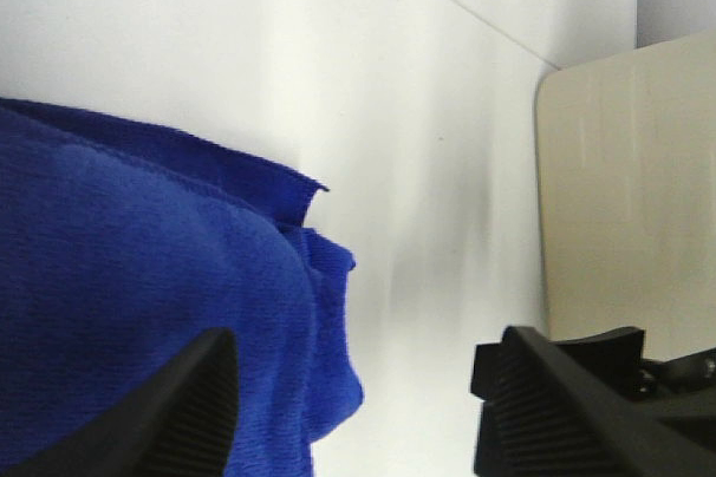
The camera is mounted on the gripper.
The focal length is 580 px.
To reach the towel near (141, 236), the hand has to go left.
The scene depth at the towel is 14.7 centimetres.
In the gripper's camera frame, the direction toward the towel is up.
